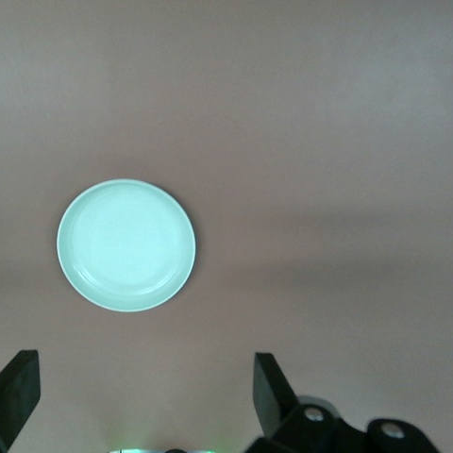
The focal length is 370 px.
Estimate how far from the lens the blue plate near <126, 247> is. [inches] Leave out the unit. 21.4
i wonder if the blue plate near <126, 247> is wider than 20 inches no
